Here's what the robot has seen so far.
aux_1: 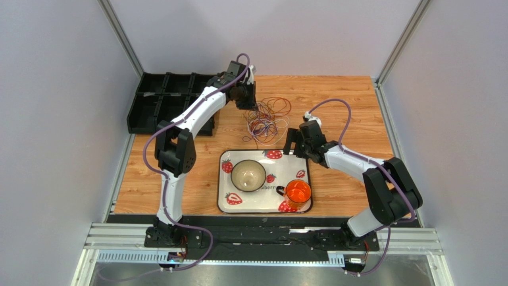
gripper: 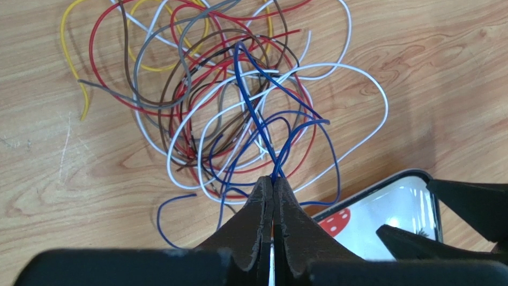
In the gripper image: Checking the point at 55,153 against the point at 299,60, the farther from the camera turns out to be the point at 299,60.
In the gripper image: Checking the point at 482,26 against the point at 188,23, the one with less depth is the point at 188,23.
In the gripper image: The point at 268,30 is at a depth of 267 mm.
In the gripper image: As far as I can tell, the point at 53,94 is 230 mm from the camera.
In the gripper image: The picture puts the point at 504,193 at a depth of 283 mm.
